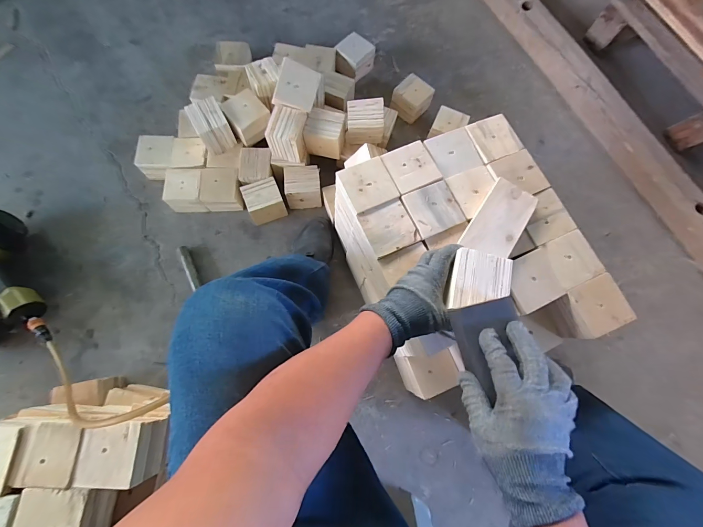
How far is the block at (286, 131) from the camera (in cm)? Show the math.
Edges: (285, 106), (285, 164)
True span ≈ 15.0 cm
Span in the image = 164 − 106 = 58 px
Focal length ≈ 310 px
Distance from the camera = focal length × true span ÷ span in the image = 310 × 15.0 ÷ 58 = 80.2 cm
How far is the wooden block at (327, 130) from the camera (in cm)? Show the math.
Edges: (324, 108), (324, 157)
True span ≈ 12.8 cm
Span in the image = 157 − 108 = 49 px
Distance from the camera = focal length × true span ÷ span in the image = 310 × 12.8 ÷ 49 = 81.0 cm
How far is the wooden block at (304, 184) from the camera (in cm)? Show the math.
Edges: (302, 166), (302, 209)
True span ≈ 11.9 cm
Span in the image = 209 − 166 = 43 px
Distance from the camera = focal length × true span ÷ span in the image = 310 × 11.9 ÷ 43 = 85.8 cm
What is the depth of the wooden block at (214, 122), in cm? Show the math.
Edges: (197, 100), (225, 152)
True span ≈ 15.4 cm
Span in the image = √((225 − 197)² + (152 − 100)²) = 59 px
Distance from the camera = focal length × true span ÷ span in the image = 310 × 15.4 ÷ 59 = 80.9 cm
